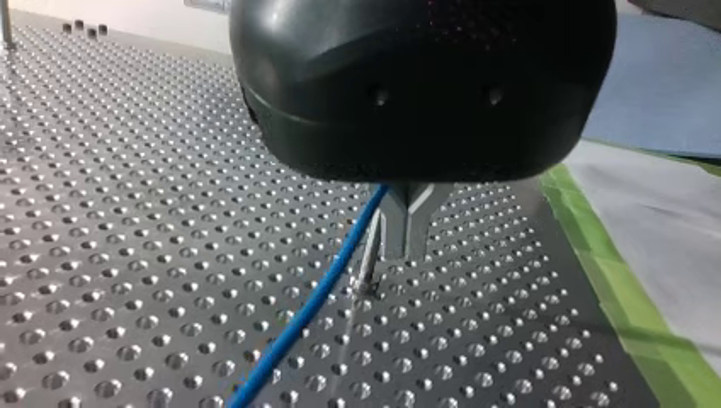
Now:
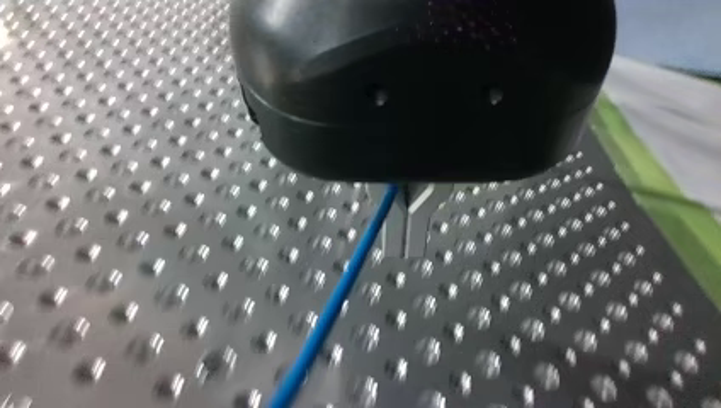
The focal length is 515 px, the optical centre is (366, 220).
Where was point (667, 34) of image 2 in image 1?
[647, 114]
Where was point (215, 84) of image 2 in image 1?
[201, 250]
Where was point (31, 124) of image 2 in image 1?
[16, 340]
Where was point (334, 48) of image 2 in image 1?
moved
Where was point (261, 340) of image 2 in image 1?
out of view
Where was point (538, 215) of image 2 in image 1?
[525, 384]
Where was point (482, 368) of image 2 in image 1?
out of view
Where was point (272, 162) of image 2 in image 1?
[257, 352]
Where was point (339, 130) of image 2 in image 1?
on the gripper
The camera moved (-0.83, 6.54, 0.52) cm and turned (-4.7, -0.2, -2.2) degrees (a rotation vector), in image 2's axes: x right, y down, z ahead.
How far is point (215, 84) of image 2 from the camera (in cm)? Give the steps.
Same point in image 1: (201, 250)
Lens distortion: small
Without the rotation = (201, 250) rotated by (4.7, 0.2, 2.2) degrees = (203, 201)
Parallax in y = 201 - 84 = 117 px
Pixels from centre = 201 - 220 = -19 px
Depth = (focal length * move down - pixels from centre * move ahead) / parallax = (515 * 6.54 - (-19) * 0.52) / 117 = (3368.1 - (-9.88)) / 117 = 3377.98 / 117 = 28.9 cm
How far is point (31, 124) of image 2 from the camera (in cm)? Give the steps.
Same point in image 1: (16, 340)
Lens distortion: small
Without the rotation = (16, 340) rotated by (4.7, 0.2, 2.2) degrees = (20, 283)
Parallax in y = 283 - 124 = 159 px
Pixels from centre = 283 - 220 = 63 px
Depth = (focal length * move down - pixels from centre * move ahead) / parallax = (515 * 6.54 - 63 * 0.52) / 159 = (3368.1 - 32.76) / 159 = 3335.34 / 159 = 21.0 cm
